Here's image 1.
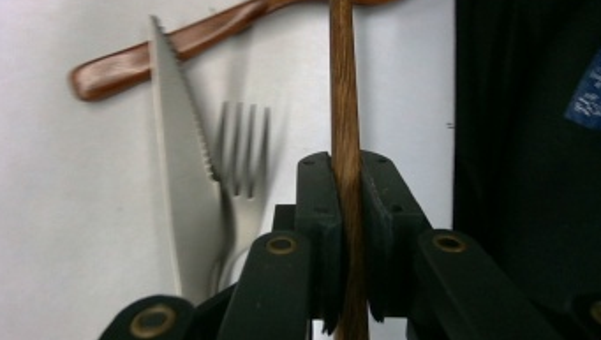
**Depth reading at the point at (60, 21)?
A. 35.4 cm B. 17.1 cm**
B

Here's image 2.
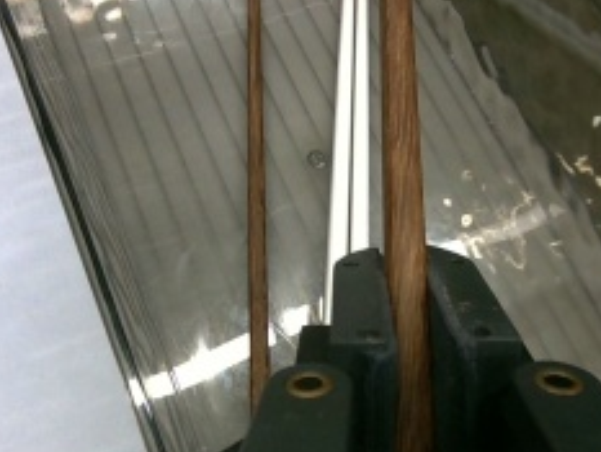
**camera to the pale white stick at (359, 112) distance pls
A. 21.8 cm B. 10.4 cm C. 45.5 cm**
A

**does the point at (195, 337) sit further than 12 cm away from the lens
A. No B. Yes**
B

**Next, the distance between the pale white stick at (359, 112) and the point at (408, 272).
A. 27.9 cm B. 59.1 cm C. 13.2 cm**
C

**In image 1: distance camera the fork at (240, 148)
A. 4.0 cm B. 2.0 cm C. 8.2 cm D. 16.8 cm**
D

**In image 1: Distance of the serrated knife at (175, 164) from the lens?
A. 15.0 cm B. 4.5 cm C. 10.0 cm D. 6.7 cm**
A

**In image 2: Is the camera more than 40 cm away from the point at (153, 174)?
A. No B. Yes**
A

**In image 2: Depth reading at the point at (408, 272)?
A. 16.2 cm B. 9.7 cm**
B

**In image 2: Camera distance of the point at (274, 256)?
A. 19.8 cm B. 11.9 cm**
A

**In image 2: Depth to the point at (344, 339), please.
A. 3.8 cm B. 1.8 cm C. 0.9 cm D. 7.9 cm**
D

